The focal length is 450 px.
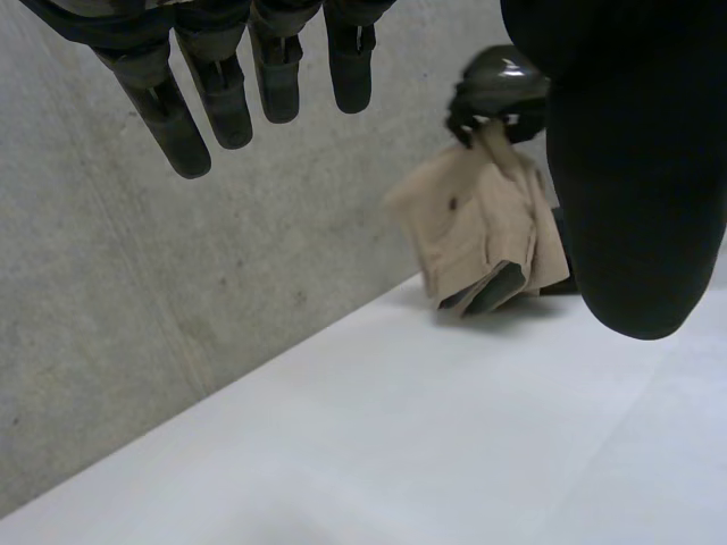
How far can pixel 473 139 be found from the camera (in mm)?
547

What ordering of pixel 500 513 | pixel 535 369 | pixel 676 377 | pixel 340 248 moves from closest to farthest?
pixel 500 513, pixel 676 377, pixel 535 369, pixel 340 248

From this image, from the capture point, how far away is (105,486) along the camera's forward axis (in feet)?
1.70

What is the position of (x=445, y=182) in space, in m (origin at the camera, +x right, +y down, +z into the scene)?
(0.102, -0.118, 0.560)

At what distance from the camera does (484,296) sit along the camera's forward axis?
0.58m

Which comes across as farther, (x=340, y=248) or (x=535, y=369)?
(x=340, y=248)

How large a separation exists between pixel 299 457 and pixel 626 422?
0.28 m

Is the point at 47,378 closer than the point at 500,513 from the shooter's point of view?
No

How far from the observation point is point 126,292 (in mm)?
623

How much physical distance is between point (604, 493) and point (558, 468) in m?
0.04

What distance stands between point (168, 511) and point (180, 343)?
0.29 meters

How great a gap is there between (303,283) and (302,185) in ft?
0.57

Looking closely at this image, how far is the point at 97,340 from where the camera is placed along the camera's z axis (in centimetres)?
60.1

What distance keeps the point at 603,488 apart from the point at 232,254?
1.935 feet

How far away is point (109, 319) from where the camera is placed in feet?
2.00

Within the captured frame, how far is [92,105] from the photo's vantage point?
1.973ft

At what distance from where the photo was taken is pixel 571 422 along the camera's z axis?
34.4 centimetres

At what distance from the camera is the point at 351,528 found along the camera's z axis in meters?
0.32

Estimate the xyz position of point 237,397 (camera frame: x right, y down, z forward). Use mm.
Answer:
(-180, 173, 632)

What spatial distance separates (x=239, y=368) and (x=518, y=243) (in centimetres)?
46.9

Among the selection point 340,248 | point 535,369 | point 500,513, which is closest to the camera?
point 500,513

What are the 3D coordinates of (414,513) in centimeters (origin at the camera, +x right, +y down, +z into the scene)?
(3.5, 16.9, 31.4)

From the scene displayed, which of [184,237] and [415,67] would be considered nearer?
[184,237]
